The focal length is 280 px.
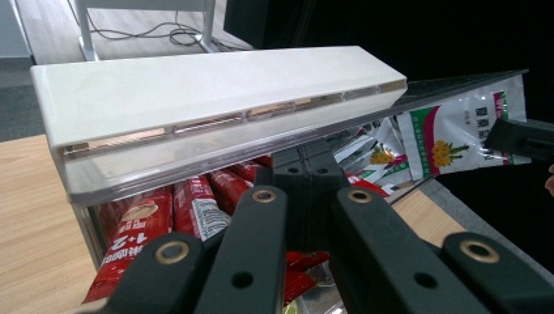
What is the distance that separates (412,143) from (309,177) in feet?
0.606

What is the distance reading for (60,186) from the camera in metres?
0.368

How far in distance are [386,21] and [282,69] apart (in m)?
1.197

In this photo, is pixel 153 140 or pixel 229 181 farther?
pixel 229 181

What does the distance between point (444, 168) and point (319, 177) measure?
0.191 metres

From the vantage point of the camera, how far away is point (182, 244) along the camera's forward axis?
6.3cm

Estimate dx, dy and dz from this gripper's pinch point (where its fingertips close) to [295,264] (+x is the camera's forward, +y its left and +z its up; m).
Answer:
(0.028, 0.001, -0.051)

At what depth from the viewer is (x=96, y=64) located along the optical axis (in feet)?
0.514

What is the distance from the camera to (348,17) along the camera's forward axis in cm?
134.3

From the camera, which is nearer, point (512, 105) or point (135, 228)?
point (135, 228)

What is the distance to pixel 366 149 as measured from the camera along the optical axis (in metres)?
0.240

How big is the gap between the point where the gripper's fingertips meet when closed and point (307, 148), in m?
0.008

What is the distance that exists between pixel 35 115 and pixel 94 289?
4.857 ft

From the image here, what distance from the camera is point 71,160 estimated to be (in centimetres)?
11.7

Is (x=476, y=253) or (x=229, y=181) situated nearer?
(x=476, y=253)

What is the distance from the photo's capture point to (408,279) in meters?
0.051

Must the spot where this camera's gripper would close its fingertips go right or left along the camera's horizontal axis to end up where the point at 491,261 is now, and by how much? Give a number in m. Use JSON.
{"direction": "right", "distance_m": 0.033}

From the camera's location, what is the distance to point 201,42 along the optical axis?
207.2 cm

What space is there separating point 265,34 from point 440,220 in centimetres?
158.8

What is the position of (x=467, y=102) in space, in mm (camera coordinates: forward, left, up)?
(219, -148, 42)

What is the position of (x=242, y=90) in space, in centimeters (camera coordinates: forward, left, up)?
(17.9, 2.2, 4.2)

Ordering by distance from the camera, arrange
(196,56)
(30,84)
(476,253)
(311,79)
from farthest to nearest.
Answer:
1. (30,84)
2. (311,79)
3. (196,56)
4. (476,253)

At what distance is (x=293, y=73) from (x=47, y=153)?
38.6 centimetres

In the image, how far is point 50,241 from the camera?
0.318m

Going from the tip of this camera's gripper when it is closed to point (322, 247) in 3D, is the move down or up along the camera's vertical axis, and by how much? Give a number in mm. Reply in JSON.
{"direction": "down", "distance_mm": 28}

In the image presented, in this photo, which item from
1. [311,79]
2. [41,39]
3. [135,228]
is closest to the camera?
[135,228]

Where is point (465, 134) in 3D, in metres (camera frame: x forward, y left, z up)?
(0.223, -0.150, 0.018)
